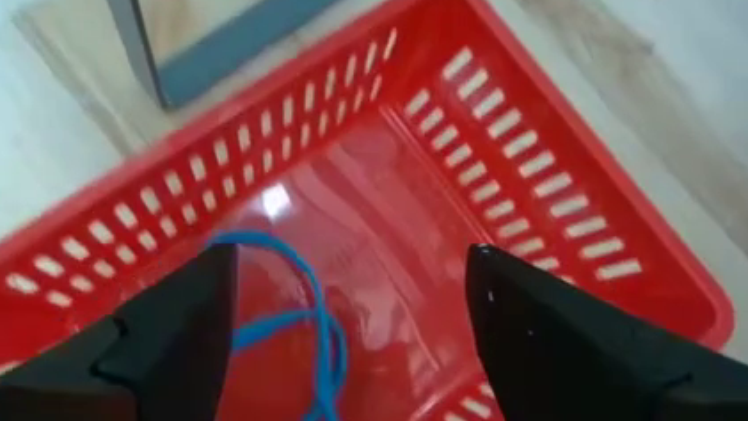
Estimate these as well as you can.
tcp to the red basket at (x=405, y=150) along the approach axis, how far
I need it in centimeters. 8.8
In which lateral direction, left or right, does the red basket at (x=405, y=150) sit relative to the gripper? right
